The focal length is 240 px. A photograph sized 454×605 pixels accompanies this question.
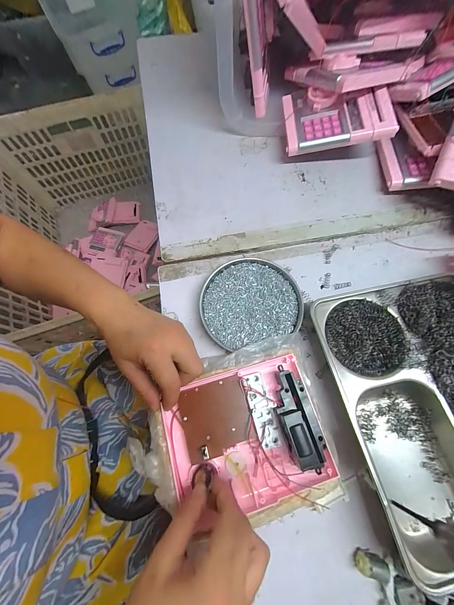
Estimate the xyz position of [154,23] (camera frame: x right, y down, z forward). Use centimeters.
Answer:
(-41.0, -159.0, 137.6)

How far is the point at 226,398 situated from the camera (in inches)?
10.86

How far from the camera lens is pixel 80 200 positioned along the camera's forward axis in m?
1.21

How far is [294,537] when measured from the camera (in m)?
0.26

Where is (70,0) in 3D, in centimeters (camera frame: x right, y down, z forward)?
(-76.0, -146.9, 117.4)

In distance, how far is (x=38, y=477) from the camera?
18.1 cm

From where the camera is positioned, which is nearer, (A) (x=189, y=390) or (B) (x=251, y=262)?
(A) (x=189, y=390)

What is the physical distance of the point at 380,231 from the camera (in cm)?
38.5

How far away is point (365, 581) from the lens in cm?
25.0

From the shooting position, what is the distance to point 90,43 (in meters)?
1.03

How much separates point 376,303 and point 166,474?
318 millimetres

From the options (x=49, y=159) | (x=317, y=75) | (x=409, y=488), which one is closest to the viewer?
(x=409, y=488)

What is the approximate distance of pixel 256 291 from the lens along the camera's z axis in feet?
1.13

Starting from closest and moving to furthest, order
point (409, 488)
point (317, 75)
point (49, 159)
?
1. point (409, 488)
2. point (317, 75)
3. point (49, 159)

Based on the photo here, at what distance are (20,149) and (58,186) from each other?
0.630 feet

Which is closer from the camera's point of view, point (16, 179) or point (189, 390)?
point (189, 390)

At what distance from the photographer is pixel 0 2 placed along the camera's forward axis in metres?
1.26

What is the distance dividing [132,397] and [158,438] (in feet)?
0.39

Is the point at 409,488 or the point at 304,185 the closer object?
the point at 409,488

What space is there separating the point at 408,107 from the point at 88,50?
1379 mm

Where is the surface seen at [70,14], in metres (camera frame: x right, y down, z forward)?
(-0.799, -1.476, 1.237)

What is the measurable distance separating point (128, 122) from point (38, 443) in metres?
1.16

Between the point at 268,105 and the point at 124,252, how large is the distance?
2.673 ft
